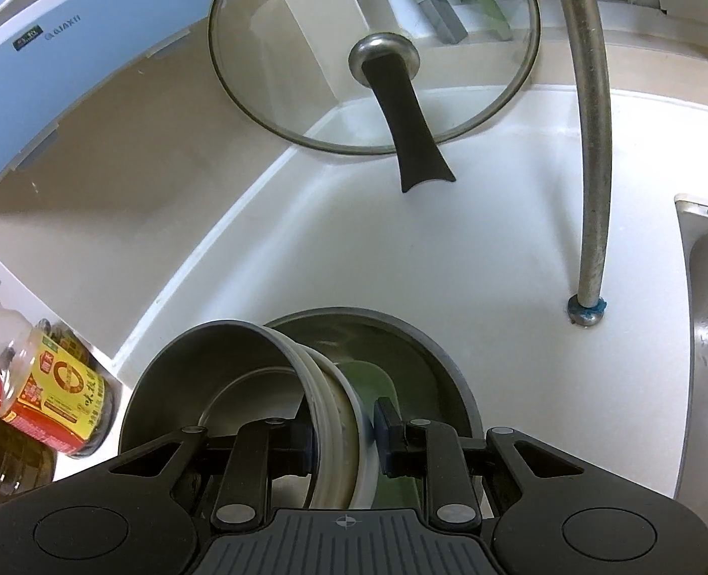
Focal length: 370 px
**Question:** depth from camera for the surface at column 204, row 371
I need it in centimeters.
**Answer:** 16.1 centimeters.

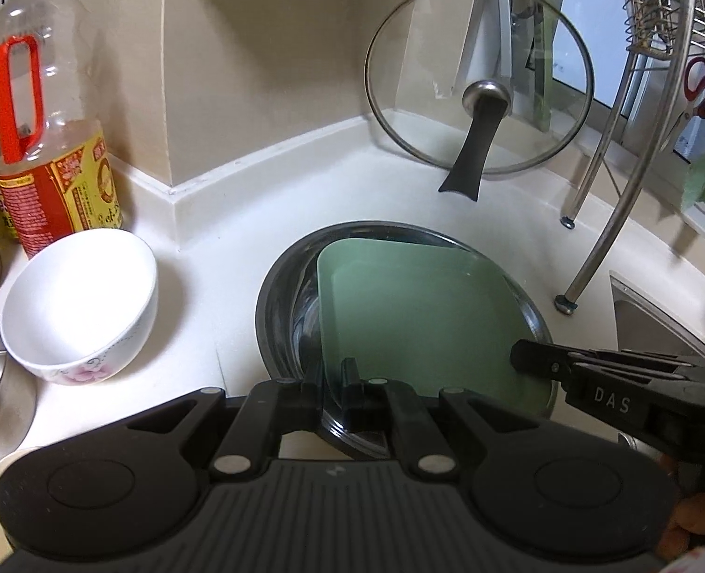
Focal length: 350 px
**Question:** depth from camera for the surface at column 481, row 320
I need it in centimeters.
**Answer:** 21.8 centimeters.

